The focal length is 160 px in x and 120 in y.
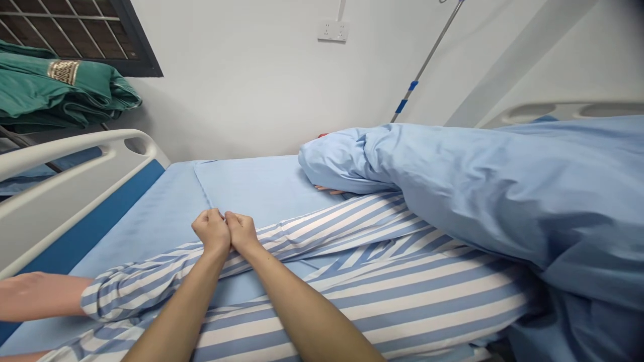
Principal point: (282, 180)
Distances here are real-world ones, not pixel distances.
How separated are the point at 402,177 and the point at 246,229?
1.181ft

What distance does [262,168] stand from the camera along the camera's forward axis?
77.1 centimetres

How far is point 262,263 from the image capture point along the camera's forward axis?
0.840 feet

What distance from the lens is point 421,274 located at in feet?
0.879

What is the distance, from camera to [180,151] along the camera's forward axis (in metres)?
1.242

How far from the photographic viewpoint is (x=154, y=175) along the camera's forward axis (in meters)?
0.682

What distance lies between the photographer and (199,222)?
0.291m

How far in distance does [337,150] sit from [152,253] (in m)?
0.617

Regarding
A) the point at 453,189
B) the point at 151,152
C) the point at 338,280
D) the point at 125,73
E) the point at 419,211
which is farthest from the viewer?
the point at 125,73

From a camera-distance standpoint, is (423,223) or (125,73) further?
(125,73)

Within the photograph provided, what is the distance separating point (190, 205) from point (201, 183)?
152 millimetres

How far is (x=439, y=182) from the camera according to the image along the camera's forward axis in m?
0.282

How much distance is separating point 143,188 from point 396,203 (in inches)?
34.01

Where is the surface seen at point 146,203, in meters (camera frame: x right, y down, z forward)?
(-0.473, 0.108, 0.543)

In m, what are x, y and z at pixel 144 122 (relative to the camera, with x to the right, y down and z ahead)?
(-0.912, -0.505, 1.035)

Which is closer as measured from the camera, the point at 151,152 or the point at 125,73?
the point at 151,152

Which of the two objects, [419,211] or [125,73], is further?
[125,73]

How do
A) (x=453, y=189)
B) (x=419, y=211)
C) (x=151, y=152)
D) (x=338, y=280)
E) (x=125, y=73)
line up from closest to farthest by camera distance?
(x=453, y=189), (x=338, y=280), (x=419, y=211), (x=151, y=152), (x=125, y=73)

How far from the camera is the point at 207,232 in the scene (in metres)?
0.275

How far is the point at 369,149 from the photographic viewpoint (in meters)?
0.425

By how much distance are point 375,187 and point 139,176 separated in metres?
0.833

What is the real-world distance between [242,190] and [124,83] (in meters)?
1.002

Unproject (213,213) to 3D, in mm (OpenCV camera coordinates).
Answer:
(-129, 83, 297)
